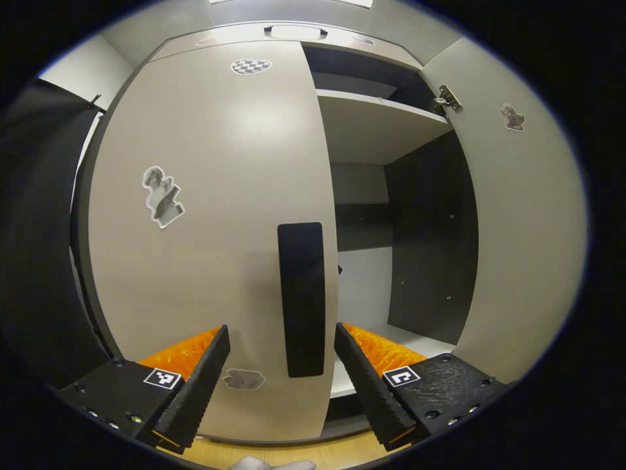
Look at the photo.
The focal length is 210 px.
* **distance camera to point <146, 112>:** 0.132 m
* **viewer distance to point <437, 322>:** 0.314 m
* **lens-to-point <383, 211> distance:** 0.503 m
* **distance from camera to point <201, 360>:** 0.082 m
